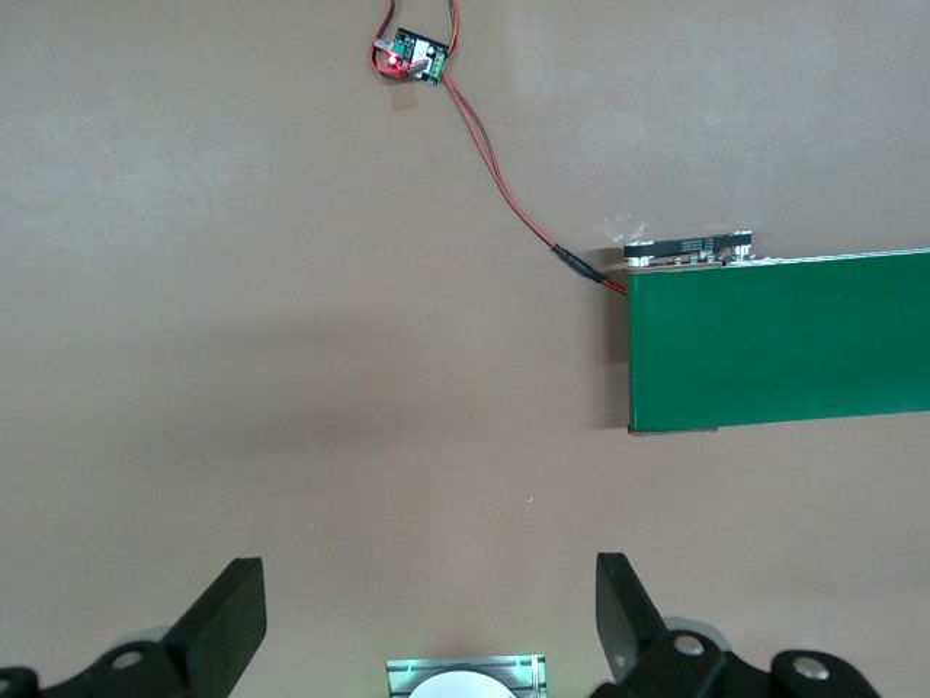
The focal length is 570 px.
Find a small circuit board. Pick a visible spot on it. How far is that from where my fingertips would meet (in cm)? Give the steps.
Where the fingertips would meet: at (434, 568), depth ≈ 16.4 cm
Small circuit board: at (417, 51), depth ≈ 50.4 cm
Ahead = object depth - fingertip depth = 50.4 - 16.4 = 34.0 cm
Right of the fingertips ≈ -3.6 cm
Down from the fingertips ≈ -33.6 cm
Total distance = √(ahead² + right² + down²) = √(34.0² + (-3.6)² + (-33.6)²) = 47.9 cm
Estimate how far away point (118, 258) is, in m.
0.570
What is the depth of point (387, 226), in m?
0.555
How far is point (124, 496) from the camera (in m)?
0.639
